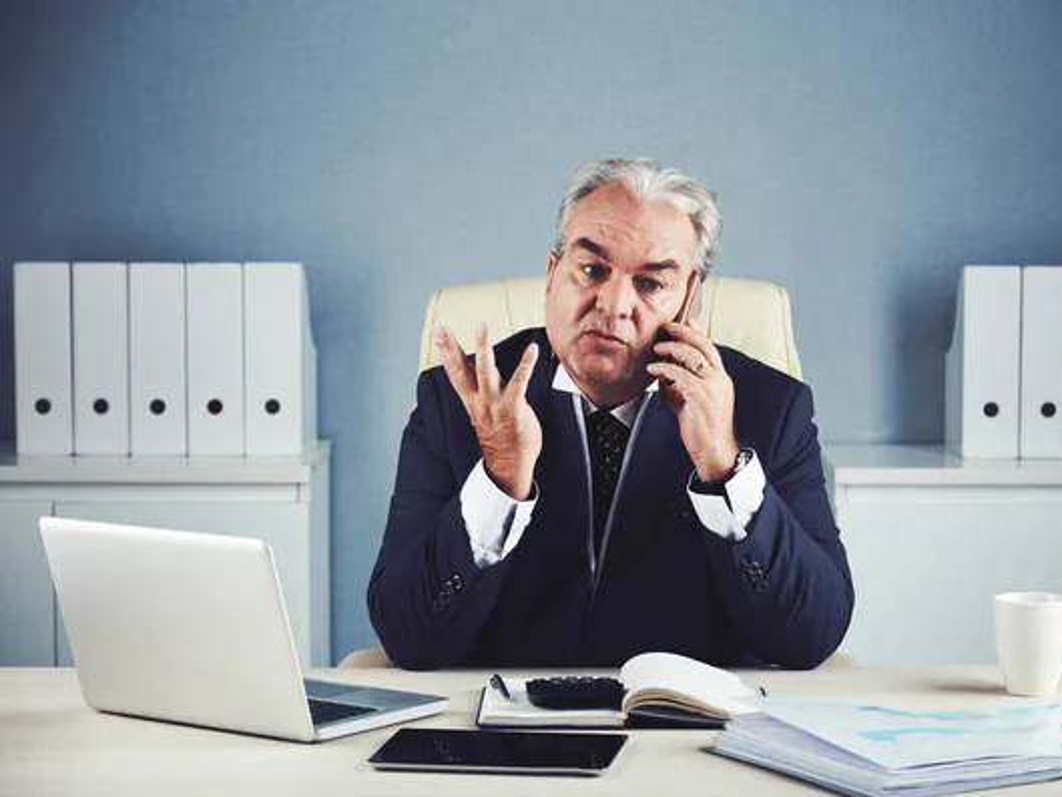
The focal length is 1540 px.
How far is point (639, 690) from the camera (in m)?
1.352
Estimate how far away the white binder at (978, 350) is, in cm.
311.3
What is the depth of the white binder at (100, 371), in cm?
305.9
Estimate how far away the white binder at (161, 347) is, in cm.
305.7
